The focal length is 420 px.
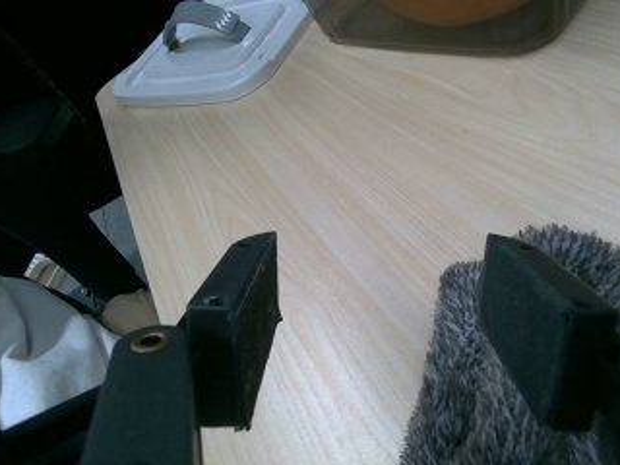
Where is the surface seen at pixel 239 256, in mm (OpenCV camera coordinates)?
(-15, 5, 91)

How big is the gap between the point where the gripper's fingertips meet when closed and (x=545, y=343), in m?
0.050

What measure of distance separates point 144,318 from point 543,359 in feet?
1.255

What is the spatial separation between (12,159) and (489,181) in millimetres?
418

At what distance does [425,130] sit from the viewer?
0.243 m

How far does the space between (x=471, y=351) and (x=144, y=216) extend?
0.271m

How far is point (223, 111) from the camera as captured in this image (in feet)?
1.229

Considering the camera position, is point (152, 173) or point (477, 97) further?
point (152, 173)

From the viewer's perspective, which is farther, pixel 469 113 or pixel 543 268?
pixel 469 113

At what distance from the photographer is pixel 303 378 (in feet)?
0.622

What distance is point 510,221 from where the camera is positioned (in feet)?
0.605

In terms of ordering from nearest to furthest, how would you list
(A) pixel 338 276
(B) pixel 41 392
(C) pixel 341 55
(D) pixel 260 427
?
(D) pixel 260 427
(A) pixel 338 276
(B) pixel 41 392
(C) pixel 341 55

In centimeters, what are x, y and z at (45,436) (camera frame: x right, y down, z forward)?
(-3.8, 3.0, 6.3)

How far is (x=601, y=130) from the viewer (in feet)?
0.617

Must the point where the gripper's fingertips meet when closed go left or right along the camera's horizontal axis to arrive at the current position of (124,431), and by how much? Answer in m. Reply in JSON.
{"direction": "left", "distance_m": 0.039}

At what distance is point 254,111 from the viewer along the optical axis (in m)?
0.349

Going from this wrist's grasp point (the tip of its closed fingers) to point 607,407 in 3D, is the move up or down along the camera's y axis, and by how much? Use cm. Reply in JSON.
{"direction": "down", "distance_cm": 2.1}

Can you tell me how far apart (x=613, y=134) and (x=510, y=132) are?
0.046 metres

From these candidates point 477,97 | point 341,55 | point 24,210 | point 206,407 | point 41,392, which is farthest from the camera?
point 24,210

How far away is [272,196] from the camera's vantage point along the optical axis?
0.274m

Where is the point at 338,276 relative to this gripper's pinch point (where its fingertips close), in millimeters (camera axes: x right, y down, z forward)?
(-2, 16, 102)

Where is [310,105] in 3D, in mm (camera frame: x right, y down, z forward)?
(1, -95, 316)

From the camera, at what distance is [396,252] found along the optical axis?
20.5 centimetres

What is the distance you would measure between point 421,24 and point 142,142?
0.278 metres

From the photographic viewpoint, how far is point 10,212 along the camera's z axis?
1.477ft

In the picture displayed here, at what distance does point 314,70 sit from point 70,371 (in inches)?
11.10

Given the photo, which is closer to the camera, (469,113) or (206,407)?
(206,407)
